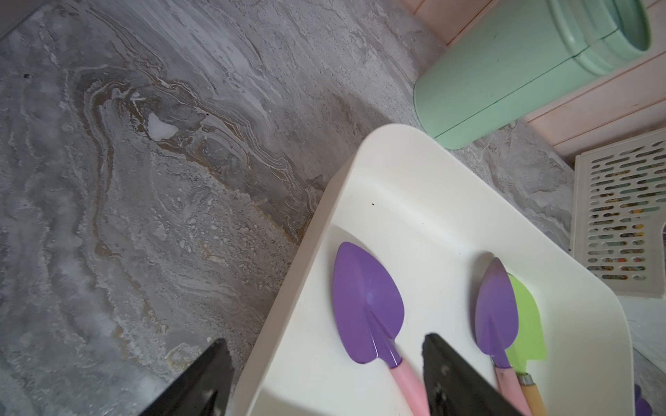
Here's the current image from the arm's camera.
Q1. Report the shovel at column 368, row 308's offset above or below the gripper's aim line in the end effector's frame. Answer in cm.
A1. The gripper should go 7.1 centimeters down.

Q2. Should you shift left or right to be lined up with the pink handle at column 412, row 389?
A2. I'd say right.

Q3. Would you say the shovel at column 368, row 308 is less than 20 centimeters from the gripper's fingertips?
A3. yes

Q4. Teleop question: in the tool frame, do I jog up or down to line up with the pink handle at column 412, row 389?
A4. You'd move down.

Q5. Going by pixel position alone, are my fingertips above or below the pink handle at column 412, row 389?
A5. In the photo, the fingertips are above the pink handle at column 412, row 389.

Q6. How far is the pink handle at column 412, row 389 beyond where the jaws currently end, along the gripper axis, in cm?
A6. It's 5.3 centimeters.

